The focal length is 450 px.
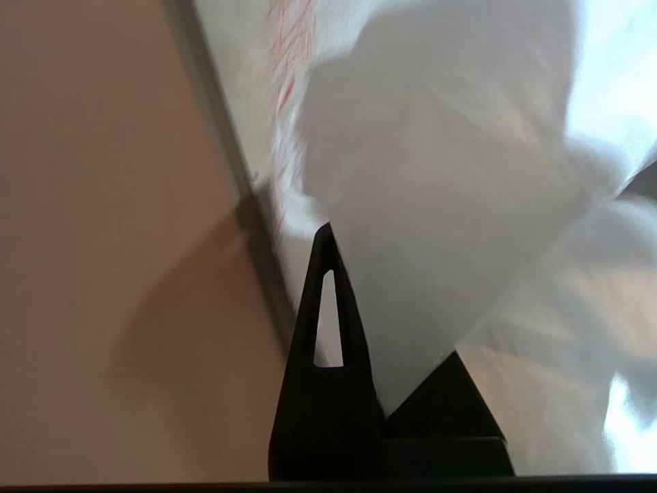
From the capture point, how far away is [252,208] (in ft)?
1.873

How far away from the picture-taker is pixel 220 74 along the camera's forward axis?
520 mm

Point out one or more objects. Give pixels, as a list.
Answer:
- new bag (456, 206)

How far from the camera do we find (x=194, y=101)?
49.3cm

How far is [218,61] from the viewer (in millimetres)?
514

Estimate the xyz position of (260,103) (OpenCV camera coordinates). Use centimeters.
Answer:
(-8.1, -16.8, 52.5)

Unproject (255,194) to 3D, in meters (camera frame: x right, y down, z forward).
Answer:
(-0.094, -0.066, 0.565)

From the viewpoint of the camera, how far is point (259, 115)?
1.737 ft

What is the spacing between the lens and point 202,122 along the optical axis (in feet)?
1.657

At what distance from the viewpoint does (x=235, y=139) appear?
54.7cm

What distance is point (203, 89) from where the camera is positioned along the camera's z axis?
19.93 inches
